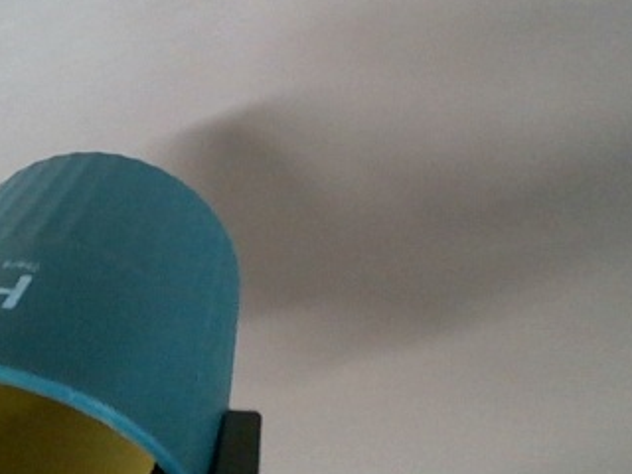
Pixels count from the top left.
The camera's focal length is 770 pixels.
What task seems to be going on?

The gripper seems to be picking up or moving a cup.

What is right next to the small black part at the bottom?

a teal cup

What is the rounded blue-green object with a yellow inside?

a cup

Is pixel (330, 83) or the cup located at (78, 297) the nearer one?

the cup located at (78, 297)

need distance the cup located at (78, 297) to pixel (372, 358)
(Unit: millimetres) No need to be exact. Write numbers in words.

one hundred ninety-five millimetres

